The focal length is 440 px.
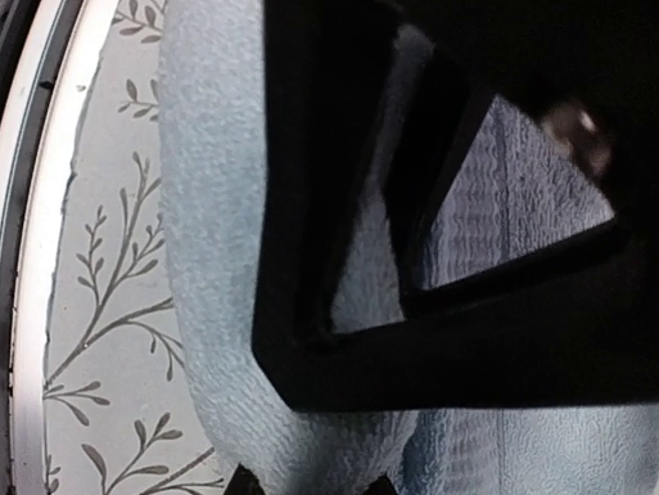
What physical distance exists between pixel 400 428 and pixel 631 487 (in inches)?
4.47

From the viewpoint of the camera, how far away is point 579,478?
11.5 cm

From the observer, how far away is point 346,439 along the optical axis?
75mm

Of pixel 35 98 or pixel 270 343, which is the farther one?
pixel 35 98

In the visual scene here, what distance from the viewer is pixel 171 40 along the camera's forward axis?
0.089 metres

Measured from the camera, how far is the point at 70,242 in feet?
0.323

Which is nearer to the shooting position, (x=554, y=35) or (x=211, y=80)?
(x=554, y=35)

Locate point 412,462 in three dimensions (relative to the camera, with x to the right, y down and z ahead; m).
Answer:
(0.022, 0.056, 0.104)

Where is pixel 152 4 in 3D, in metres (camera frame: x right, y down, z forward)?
(-0.048, -0.067, 0.101)

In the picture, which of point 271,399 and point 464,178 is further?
point 464,178

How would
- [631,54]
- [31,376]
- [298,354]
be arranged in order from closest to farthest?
[631,54], [298,354], [31,376]

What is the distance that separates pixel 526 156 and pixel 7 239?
0.519ft

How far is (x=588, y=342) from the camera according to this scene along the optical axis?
33 millimetres

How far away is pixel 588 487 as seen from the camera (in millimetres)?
115

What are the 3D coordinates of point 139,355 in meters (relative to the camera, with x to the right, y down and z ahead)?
(-0.049, 0.028, 0.103)

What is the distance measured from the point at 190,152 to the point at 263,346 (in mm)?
41

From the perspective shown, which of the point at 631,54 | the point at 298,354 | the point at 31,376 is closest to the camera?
the point at 631,54

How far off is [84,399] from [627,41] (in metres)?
0.127

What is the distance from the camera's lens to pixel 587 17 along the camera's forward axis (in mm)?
23

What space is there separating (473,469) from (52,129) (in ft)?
0.488

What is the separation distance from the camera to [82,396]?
9.9cm

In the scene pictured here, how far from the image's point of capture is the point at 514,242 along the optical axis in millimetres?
115
